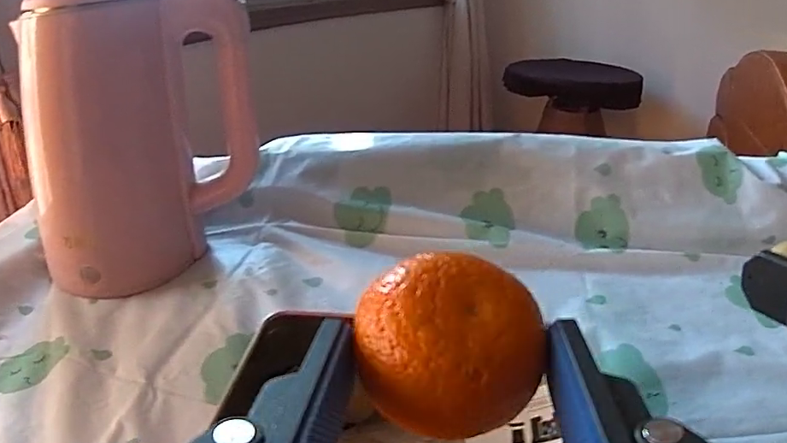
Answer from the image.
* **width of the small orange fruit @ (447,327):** 4.1 centimeters
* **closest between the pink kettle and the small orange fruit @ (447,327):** the small orange fruit
